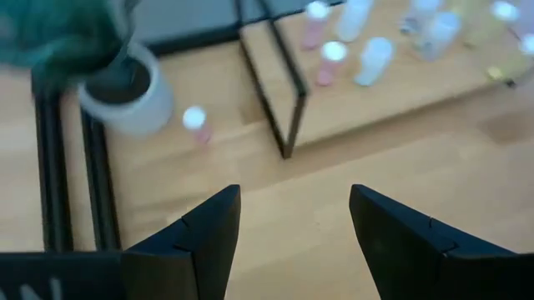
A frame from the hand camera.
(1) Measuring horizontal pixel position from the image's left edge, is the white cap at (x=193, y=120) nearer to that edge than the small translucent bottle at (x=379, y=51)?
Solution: yes
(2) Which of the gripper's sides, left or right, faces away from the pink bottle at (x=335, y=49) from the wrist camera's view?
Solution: left
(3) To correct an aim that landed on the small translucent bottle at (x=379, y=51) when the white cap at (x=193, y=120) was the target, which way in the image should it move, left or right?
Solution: left
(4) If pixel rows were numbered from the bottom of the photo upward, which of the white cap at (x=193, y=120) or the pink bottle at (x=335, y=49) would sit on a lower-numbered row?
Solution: the white cap
